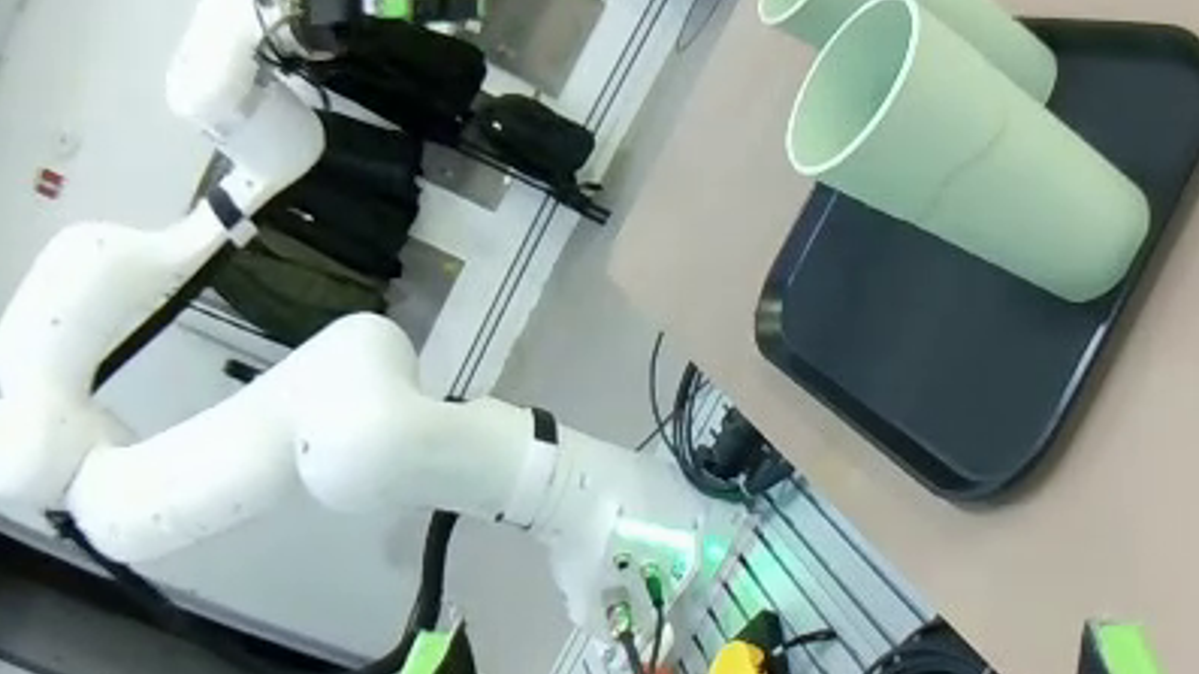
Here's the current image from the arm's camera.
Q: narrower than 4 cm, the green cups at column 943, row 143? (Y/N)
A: N
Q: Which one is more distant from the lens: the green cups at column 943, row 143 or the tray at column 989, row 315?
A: tray
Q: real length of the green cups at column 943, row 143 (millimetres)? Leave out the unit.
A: 173
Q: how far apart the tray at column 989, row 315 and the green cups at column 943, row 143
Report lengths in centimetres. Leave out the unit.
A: 16.8
